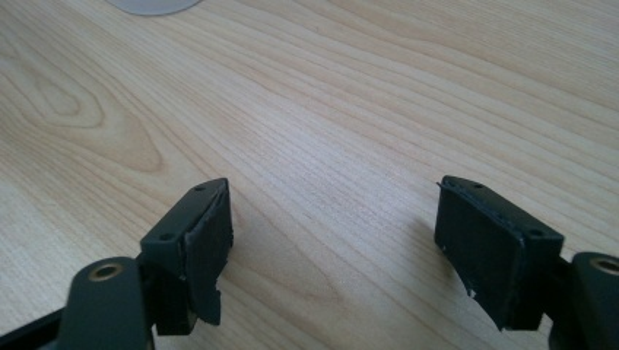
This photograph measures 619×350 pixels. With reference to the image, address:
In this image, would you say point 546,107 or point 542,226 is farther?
point 546,107

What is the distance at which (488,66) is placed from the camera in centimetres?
14.6

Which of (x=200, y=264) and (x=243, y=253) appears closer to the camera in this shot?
(x=200, y=264)

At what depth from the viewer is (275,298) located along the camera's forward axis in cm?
9.8

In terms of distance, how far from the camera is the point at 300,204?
0.114 metres

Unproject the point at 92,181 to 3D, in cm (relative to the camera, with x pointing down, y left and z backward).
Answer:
(0.2, 8.1, -11.8)

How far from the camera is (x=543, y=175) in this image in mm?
119

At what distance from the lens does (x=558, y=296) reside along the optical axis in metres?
0.059

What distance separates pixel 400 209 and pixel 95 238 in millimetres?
106

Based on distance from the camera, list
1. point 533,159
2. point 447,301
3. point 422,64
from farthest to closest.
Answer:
point 422,64, point 533,159, point 447,301

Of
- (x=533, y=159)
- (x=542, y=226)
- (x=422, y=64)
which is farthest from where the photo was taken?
(x=422, y=64)

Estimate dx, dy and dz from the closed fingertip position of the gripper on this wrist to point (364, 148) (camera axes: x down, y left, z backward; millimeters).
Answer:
(-17, -13, -13)

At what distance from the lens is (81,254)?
10.5 centimetres

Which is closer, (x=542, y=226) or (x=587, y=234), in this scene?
(x=542, y=226)

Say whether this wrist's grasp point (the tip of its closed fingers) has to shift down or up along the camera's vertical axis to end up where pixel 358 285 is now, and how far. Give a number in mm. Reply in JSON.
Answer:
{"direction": "down", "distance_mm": 28}

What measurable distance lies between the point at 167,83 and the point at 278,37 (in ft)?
0.190

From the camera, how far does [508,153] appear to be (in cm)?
12.3

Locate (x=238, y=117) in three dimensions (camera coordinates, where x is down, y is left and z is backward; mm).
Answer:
(-24, 29, -133)

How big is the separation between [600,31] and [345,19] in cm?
12.7

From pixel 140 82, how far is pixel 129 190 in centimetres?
5.6

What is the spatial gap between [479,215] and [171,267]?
0.067 metres

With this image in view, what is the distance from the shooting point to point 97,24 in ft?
0.539

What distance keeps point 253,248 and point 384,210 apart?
0.047 meters

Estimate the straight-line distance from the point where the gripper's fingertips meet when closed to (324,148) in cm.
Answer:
2.2

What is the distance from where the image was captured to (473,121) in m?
0.131

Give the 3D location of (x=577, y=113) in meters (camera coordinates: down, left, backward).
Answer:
(-0.026, -0.113, -0.133)

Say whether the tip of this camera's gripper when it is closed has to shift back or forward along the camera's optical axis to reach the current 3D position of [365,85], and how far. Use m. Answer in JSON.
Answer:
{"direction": "forward", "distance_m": 0.029}
